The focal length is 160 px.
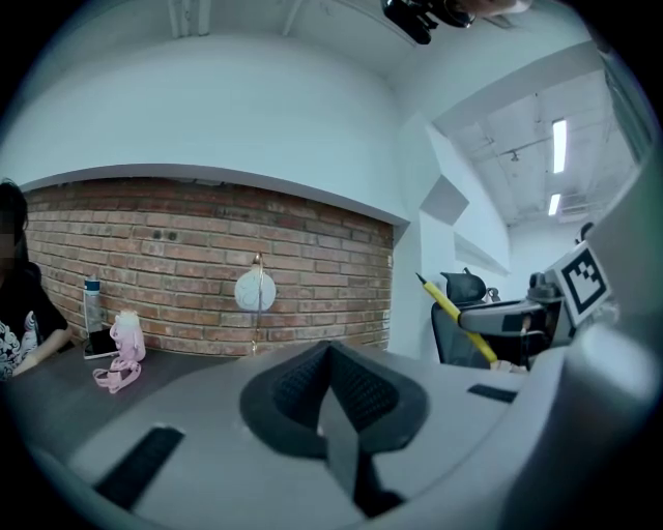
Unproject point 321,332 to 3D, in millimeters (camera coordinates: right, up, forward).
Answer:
(-41, -306, 665)

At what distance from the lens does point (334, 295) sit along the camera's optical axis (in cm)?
70.6

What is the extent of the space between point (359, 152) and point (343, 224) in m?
0.371

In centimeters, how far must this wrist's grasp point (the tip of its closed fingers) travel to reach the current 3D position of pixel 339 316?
62.9

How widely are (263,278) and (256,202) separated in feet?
1.099

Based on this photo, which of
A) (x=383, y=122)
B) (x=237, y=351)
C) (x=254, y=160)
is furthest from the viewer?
(x=383, y=122)

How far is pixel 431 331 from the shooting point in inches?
27.64

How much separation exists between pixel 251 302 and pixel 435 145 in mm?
1137

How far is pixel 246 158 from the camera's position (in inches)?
17.35

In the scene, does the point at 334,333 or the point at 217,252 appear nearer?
the point at 217,252

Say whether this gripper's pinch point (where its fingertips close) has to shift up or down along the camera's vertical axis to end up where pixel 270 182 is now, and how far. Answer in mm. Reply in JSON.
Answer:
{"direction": "up", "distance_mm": 352}

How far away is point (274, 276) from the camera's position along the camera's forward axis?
0.597 meters

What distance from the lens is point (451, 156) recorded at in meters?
0.726

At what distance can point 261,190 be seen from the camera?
0.593 metres

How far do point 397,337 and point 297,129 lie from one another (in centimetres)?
112.7

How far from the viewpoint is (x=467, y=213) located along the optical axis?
1177mm

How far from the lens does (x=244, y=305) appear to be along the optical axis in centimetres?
42.7

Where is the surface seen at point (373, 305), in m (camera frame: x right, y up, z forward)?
(0.227, -0.220, 0.801)

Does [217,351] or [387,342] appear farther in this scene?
[387,342]

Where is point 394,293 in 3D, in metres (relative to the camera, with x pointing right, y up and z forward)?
(0.361, -0.165, 0.848)

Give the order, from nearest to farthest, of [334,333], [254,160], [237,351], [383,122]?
[254,160], [237,351], [334,333], [383,122]

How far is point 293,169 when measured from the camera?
20.24 inches

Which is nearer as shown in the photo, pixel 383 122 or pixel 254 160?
pixel 254 160

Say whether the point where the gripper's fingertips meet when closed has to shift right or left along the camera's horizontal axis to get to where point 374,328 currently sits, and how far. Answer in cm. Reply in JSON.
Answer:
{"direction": "right", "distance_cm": 22.8}

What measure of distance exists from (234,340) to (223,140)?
2.427 ft

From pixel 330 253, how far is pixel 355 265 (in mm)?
146

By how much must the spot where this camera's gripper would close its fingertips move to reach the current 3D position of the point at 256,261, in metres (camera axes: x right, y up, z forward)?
(-0.247, 0.064, 0.366)
